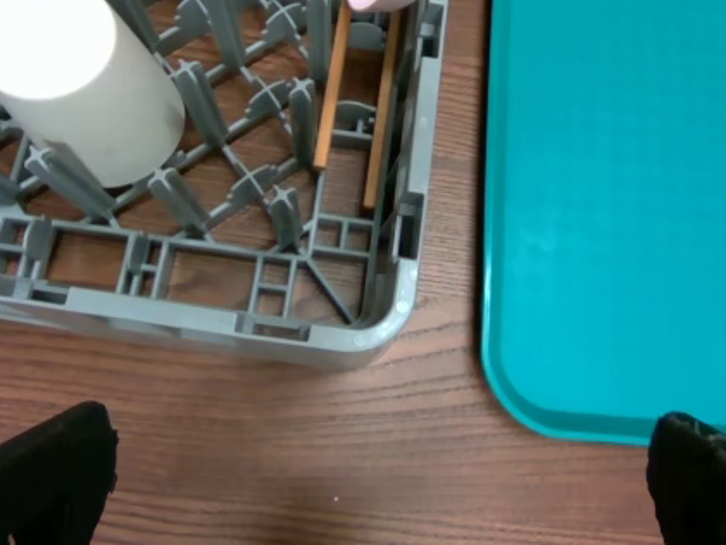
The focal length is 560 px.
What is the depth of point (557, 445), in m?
0.321
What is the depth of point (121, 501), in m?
0.293
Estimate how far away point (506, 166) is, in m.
0.355
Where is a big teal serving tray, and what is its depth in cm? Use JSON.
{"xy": [694, 166], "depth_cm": 37.0}
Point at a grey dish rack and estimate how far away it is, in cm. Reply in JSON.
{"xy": [281, 287], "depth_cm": 31.3}
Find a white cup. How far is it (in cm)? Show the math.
Location: (64, 71)
Opposite edges: (23, 129), (130, 29)
Size in pixels = √((130 - 23)² + (129 - 29)²) = 146 px
Physical size ≈ 6.2 cm
Depth = focal length × physical size / size in pixels = 560 × 6.2 / 146 = 23.8 cm
